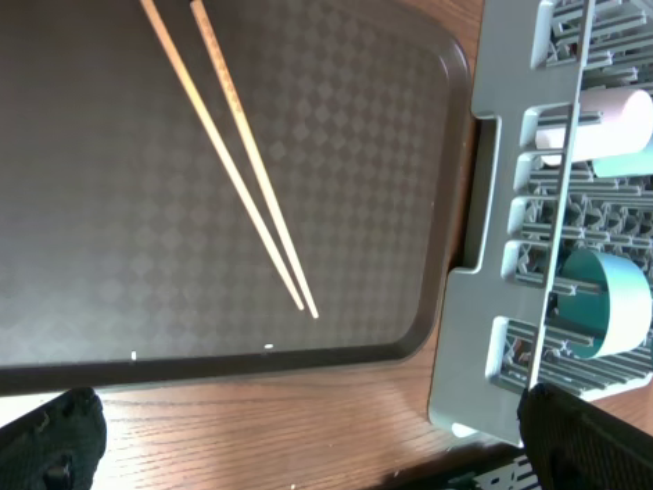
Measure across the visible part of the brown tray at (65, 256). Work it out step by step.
Actual size ≈ 21.1 cm
Opposite edges: (165, 57), (165, 381)
Size in pixels = 381 - 57 = 324 px
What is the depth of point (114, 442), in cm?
29.6
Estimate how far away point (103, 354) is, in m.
0.285
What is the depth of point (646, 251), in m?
0.639
